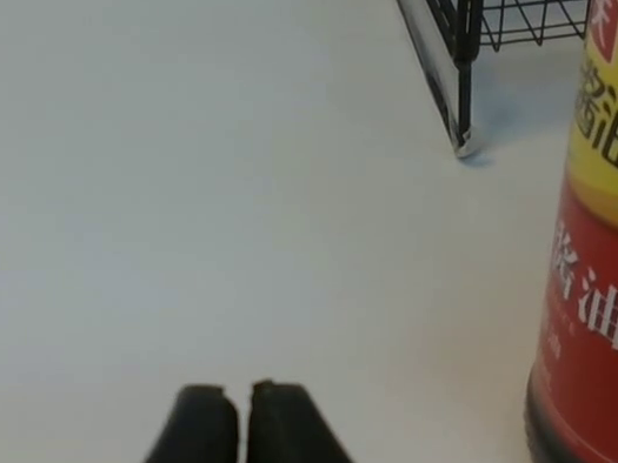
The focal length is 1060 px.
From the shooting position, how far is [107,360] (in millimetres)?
311

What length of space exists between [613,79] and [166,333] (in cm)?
17.4

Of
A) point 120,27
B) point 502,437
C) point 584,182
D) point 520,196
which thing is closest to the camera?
point 584,182

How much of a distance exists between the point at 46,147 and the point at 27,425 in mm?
126

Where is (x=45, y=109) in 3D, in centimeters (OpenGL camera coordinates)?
(-10.1, 4.7, -40.2)

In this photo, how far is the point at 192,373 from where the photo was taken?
0.307m

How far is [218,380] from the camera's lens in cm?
30.4

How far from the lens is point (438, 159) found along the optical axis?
1.218ft

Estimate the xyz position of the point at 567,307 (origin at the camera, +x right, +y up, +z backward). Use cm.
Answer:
(5.4, -1.6, -22.8)

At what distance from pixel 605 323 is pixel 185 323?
0.141m

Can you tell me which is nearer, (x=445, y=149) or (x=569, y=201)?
(x=569, y=201)

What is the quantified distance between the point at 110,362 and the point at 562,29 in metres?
0.226

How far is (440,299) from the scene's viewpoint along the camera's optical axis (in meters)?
0.324

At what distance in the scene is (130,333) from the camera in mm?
319

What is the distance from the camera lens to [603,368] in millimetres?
224

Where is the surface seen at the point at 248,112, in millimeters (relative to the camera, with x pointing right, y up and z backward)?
(-22, 45, -395)

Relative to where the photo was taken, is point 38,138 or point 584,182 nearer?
point 584,182

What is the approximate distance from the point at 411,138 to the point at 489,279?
0.236 feet

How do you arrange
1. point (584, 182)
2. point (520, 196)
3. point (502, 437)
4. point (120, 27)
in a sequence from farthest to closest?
point (120, 27), point (520, 196), point (502, 437), point (584, 182)

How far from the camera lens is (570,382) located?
0.238 m

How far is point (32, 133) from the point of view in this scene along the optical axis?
1.283 feet

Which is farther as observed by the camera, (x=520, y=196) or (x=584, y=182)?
(x=520, y=196)

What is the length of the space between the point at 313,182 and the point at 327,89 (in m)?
0.053
